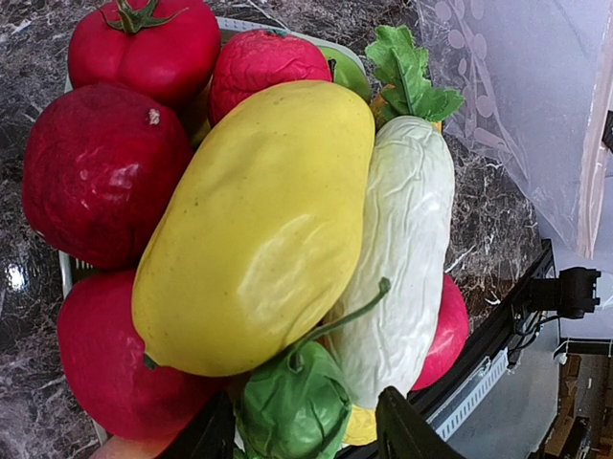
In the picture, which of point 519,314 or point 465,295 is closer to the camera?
point 465,295

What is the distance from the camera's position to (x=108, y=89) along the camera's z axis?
0.094 m

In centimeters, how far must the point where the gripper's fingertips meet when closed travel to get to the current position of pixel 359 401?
3.3

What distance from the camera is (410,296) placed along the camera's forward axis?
0.115 meters

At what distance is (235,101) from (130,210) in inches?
2.84

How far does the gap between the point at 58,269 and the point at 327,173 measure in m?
0.206

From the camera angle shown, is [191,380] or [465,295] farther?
[465,295]

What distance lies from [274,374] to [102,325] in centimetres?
6.0

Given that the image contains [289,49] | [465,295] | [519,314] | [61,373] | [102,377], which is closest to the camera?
[102,377]

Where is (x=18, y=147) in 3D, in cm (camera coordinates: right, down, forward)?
(-20.8, -6.2, 17.6)

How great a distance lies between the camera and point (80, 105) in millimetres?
87

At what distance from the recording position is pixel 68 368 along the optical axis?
0.094 m

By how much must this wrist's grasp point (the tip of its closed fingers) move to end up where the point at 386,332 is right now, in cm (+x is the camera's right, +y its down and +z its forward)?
(2.9, -1.8, 1.9)

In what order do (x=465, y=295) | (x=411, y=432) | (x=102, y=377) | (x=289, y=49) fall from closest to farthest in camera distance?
1. (x=411, y=432)
2. (x=102, y=377)
3. (x=289, y=49)
4. (x=465, y=295)

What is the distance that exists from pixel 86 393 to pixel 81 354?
0.016 meters

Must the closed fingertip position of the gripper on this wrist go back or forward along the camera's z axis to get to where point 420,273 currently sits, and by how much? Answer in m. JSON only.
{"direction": "forward", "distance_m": 0.026}

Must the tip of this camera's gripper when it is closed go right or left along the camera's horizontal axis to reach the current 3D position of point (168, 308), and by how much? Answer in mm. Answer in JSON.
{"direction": "left", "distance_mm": 34}

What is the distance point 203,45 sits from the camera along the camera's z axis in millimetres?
132

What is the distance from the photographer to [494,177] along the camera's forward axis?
1.630ft

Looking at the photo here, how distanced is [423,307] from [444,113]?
95 millimetres

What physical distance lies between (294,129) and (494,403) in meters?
0.585

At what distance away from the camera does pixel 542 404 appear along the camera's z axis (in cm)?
57.8

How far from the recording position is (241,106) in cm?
10.2

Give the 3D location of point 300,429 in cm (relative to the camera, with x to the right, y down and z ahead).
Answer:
(0.1, 5.4, 7.8)

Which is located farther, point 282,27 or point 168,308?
point 282,27

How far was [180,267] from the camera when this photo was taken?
2.88 inches

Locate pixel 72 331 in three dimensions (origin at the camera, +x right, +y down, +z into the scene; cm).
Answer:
(-8.0, 3.6, 9.4)
